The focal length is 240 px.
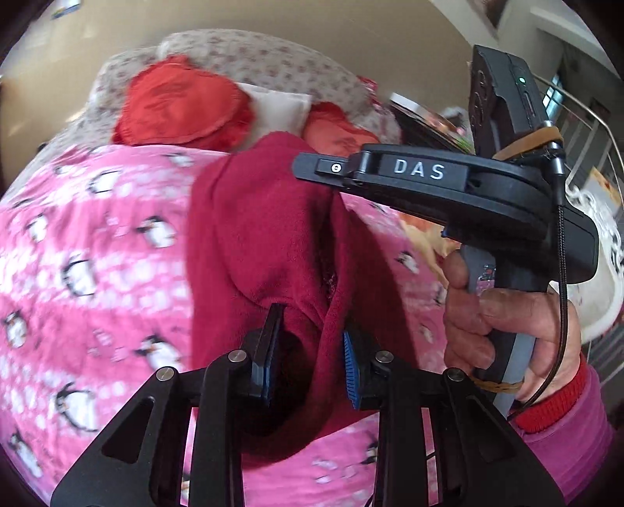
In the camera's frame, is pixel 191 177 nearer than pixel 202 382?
No

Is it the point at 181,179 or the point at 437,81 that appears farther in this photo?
the point at 437,81

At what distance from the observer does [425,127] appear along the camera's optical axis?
105.2 cm

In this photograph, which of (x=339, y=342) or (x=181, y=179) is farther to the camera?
(x=181, y=179)

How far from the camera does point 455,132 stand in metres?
1.040

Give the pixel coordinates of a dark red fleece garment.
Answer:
[254, 234]

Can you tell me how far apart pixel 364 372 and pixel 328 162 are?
9.6 cm

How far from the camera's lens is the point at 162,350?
17.0cm

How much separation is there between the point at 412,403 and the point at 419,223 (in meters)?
0.536

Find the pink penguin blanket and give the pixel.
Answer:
(98, 254)

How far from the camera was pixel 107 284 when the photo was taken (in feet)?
0.587

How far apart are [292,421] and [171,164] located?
0.334 meters

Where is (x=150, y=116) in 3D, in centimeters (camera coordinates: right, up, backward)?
(-40.2, 35.4, -43.7)

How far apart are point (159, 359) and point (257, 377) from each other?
0.158m

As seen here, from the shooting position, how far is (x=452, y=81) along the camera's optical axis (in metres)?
1.217

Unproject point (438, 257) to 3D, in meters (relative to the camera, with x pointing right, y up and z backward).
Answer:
(0.307, -0.004, -0.512)

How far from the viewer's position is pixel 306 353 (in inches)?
3.90

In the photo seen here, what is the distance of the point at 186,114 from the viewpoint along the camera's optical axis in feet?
1.529

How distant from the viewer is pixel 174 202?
0.253 metres
